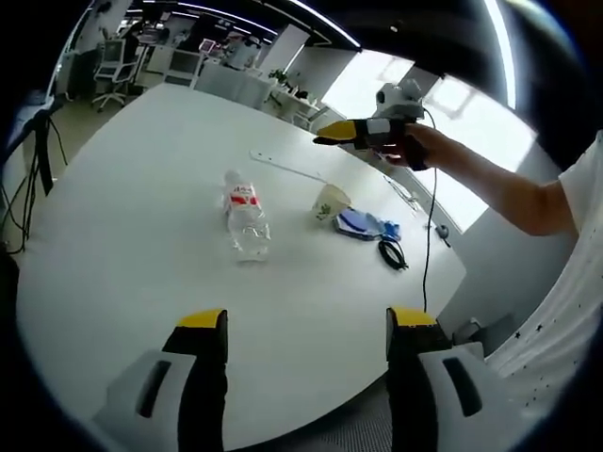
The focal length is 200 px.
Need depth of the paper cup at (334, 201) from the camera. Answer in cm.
Somewhere near 42.2 cm.

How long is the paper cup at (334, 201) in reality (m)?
Estimated 0.092 m.

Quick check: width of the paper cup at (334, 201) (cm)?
Close to 5.9 cm.

